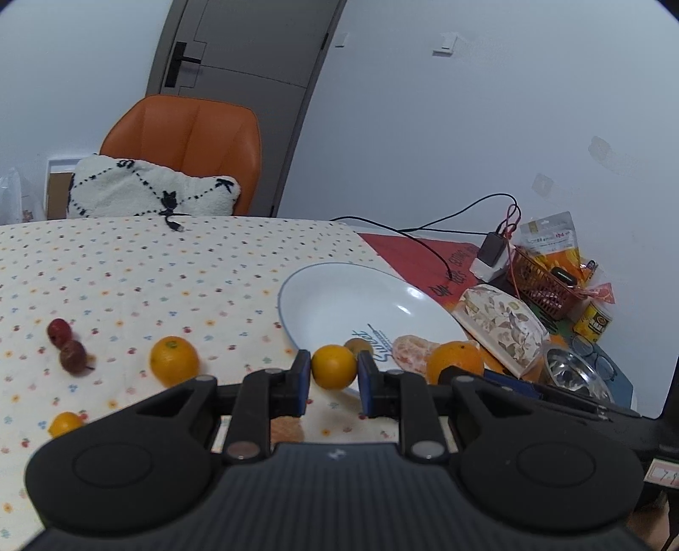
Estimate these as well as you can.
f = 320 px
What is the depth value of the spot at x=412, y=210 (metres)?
approximately 1.105 metres
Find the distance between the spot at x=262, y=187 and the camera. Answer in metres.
approximately 1.812 metres
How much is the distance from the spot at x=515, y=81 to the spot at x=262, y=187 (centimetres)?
approximately 148.8 centimetres
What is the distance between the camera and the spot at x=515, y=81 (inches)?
approximately 27.6 inches
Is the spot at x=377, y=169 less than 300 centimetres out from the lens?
yes
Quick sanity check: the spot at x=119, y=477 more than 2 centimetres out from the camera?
yes
